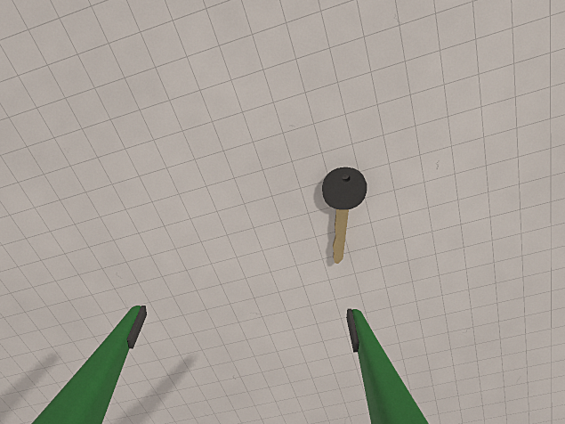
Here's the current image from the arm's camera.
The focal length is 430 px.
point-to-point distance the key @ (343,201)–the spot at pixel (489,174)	0.071 meters.
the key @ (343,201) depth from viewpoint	0.209 meters.
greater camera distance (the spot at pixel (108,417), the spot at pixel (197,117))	The spot at pixel (108,417).
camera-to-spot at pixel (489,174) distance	0.206 meters.
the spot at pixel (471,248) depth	0.226 meters.
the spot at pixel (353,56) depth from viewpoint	0.181 meters.
